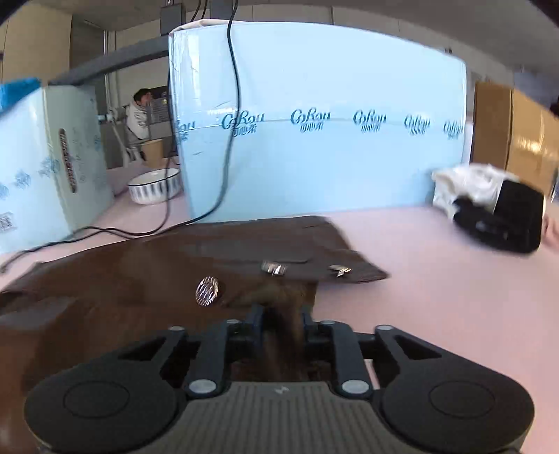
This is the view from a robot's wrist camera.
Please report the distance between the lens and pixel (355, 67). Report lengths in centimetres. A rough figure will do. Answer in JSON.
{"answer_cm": 29}
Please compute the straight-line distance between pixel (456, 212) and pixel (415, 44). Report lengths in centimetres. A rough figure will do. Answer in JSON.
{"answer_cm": 29}
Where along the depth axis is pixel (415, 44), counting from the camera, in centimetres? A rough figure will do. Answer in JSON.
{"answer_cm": 28}
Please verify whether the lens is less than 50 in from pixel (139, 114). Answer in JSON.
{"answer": false}
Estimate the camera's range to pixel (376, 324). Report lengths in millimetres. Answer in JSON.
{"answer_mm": 204}
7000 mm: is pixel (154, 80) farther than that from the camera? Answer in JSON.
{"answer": false}
